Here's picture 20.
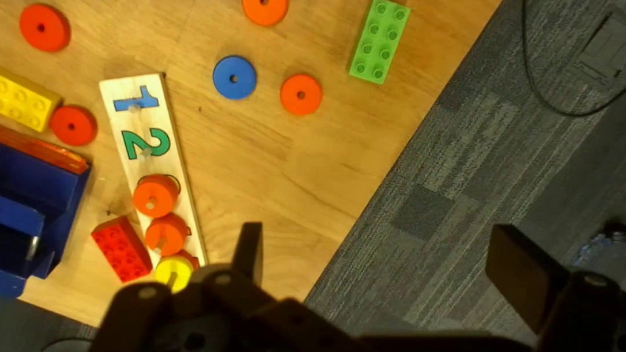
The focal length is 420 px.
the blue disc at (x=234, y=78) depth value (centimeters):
37.2
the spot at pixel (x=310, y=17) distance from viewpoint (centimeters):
35.9
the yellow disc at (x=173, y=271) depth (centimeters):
41.0
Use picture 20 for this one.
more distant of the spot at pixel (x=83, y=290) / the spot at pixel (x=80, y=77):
spot at pixel (x=83, y=290)
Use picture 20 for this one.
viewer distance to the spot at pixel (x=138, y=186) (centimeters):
38.0
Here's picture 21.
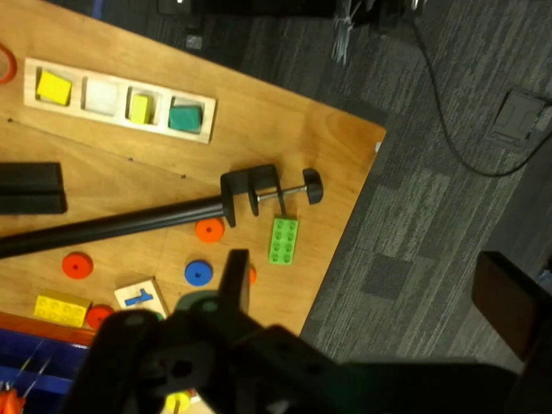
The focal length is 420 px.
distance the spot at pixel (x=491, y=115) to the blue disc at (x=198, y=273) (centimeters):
120.0
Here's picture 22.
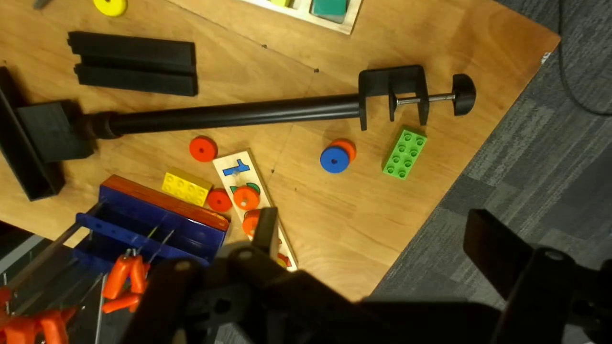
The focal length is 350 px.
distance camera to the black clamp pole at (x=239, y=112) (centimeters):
41.5
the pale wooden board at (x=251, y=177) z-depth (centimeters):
48.8
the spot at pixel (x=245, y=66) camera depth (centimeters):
42.4
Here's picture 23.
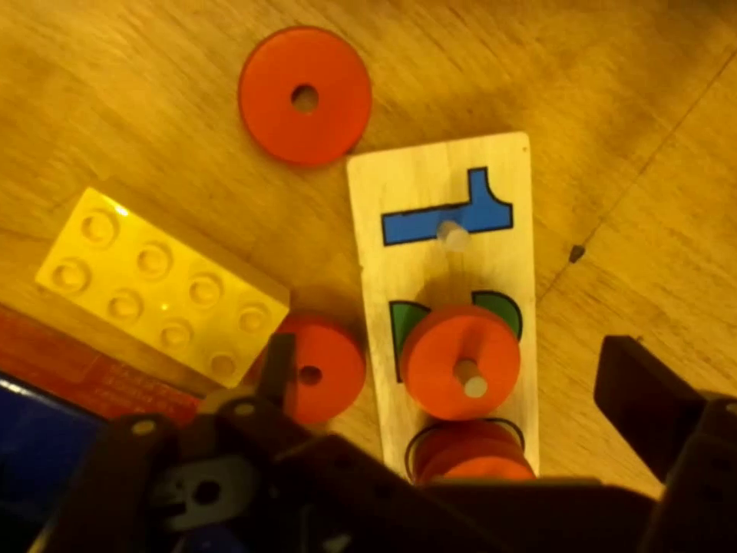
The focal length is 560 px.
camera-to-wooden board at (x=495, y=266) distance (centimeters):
16.9
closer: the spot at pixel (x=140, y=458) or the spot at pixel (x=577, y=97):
spot at pixel (x=140, y=458)
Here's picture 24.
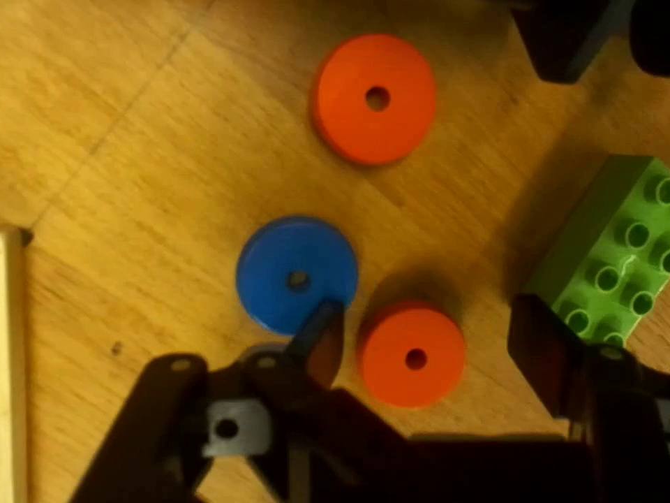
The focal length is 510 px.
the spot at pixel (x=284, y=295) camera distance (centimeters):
15.2
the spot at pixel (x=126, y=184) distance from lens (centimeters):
14.7
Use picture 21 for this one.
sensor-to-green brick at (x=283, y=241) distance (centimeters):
56.4
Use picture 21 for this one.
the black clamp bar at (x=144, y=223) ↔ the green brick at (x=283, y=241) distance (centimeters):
17.9
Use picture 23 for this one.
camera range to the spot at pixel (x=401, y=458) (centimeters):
18.5
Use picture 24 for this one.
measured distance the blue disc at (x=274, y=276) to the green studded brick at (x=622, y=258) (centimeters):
10.4
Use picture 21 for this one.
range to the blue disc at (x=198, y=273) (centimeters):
58.4
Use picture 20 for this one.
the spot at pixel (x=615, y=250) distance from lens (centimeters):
147.7
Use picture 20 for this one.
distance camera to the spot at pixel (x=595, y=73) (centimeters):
124.2
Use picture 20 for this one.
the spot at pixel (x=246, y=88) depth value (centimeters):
37.1
